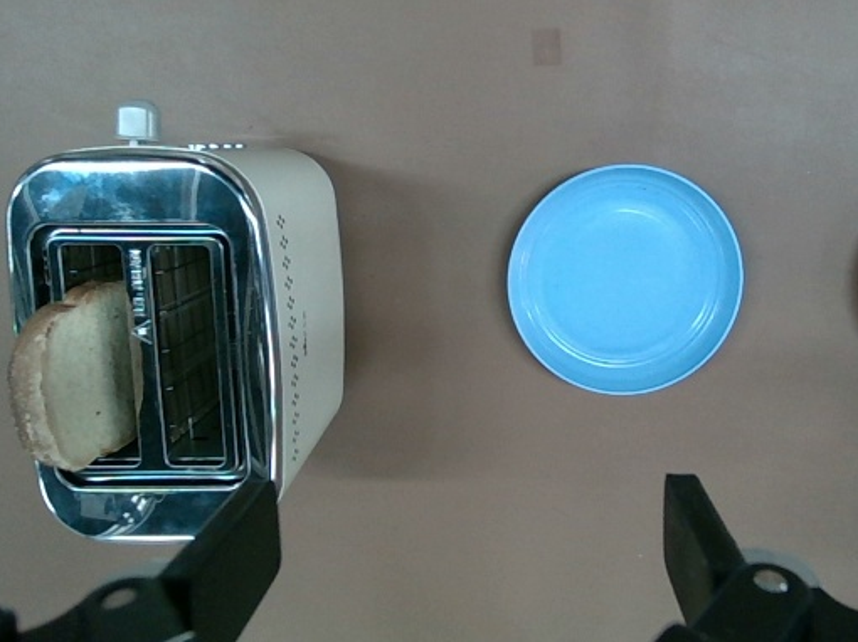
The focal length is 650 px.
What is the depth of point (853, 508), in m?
0.609
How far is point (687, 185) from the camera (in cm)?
53.9
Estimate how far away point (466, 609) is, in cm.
61.9
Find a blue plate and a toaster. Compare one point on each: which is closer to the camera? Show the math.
Blue plate: pixel (624, 271), depth: about 56.1 cm
Toaster: pixel (217, 234), depth: about 37.6 cm
Depths: 37.6 < 56.1
Closer: toaster
